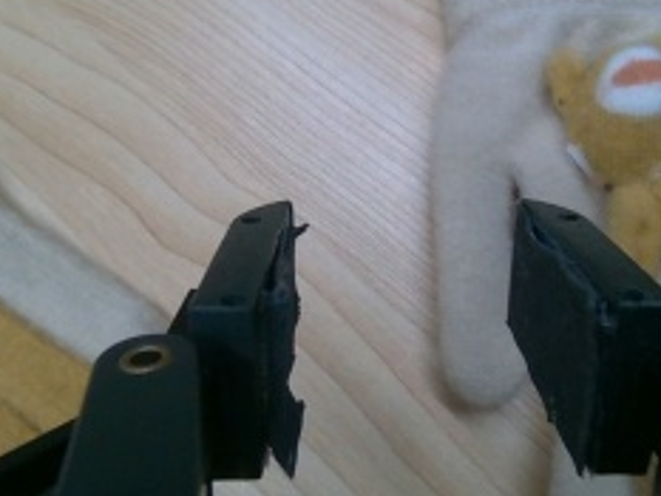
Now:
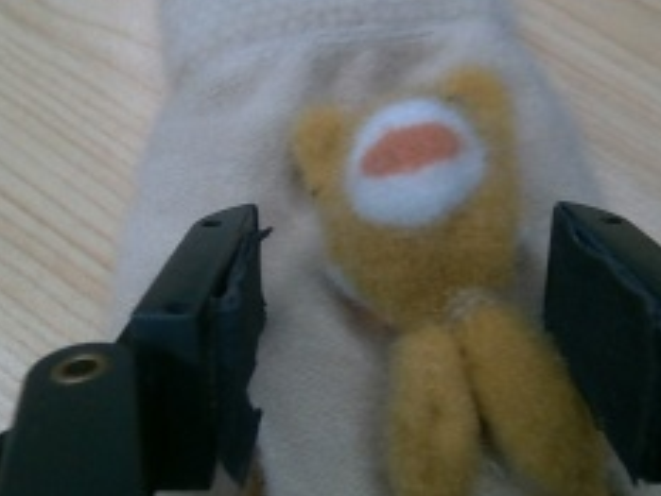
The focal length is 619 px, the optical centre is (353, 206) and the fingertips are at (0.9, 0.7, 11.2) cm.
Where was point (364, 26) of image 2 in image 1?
[593, 5]
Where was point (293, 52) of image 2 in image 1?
[546, 16]
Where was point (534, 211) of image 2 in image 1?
out of view
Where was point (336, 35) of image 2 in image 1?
[574, 8]
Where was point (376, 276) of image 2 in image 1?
[614, 146]
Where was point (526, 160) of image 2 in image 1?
out of view
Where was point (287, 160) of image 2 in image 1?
[543, 80]
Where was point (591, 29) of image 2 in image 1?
out of view
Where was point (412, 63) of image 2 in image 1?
[619, 32]
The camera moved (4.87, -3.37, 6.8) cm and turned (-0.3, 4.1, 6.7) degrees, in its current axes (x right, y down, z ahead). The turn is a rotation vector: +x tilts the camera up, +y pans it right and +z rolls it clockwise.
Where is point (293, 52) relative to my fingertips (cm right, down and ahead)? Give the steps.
Match in image 1: (546, 16)
Lens distortion: small
With the camera's turn undone = (546, 16) rotated by (0.3, -4.1, -6.7) degrees = (476, -2)
Parallax in x = 476 − 293 = 183 px
Pixels from centre = 476 − 353 = 123 px
Depth = (focal length × move right − pixels from centre × move ahead) / parallax = (619 × 4.87 − 123 × 6.8) / 183 = (3014.53 − 836.4) / 183 = 2178.13 / 183 = 11.9 cm
Right of the camera = (x − centre x) × depth / focal length = (293 − 353) × 11.9 / 619 = -1.2 cm
Down from the camera = (y − centre y) × depth / focal length = (52 − 206) × 11.9 / 619 = -3.0 cm
From the fingertips = (right, down, depth) − fingertips = (-1.2, -3.0, 11.9) − (0.9, 0.7, 11.2) = (-2.1, -3.7, 0.7) cm
Between the fingers? no
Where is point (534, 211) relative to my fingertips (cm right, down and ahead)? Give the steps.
Match in image 1: out of view, so can't triangulate
Depth ≈ 10.5 cm
Right of the camera = (x − centre x) × depth / focal length = (534 − 353) × 10.5 / 619 = 3.1 cm
Down from the camera = (y − centre y) × depth / focal length = (211 − 206) × 10.5 / 619 = 0.1 cm
From the fingertips = (right, down, depth) − fingertips = (3.1, 0.1, 10.5) − (0.9, 0.7, 11.2) = (2.2, -0.6, -0.7) cm
Between the fingers? maybe
